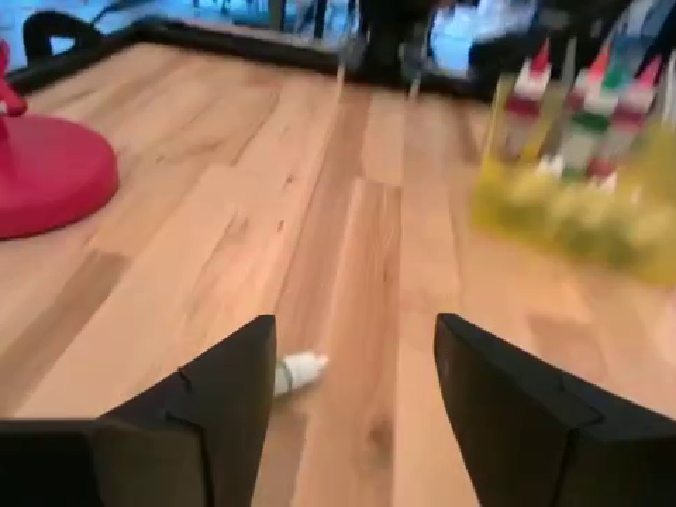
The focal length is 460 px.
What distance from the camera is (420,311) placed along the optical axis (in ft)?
0.987

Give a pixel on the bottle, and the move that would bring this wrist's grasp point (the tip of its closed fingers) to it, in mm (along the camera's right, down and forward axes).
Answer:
(302, 372), offset (-23, 40, 121)

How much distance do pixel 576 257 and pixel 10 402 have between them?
15.66 inches

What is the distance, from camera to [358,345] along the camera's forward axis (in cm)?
26.8

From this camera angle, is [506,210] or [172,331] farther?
[506,210]

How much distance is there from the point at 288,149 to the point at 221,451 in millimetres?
417

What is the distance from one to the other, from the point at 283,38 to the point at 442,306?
0.608m

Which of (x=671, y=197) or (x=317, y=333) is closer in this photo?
(x=317, y=333)

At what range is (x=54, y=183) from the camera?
303 millimetres

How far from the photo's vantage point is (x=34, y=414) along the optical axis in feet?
0.659

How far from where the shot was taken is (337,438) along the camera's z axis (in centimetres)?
21.9

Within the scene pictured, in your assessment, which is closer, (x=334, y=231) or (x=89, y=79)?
(x=334, y=231)

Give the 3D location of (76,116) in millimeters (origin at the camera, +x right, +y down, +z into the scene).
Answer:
(-261, -137, 443)

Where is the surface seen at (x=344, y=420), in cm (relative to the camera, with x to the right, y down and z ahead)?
(0.3, 8.3, 22.7)

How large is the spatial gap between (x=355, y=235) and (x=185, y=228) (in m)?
0.128

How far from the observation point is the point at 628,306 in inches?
13.51

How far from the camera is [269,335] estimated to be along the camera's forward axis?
95mm

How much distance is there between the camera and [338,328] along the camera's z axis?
276 mm
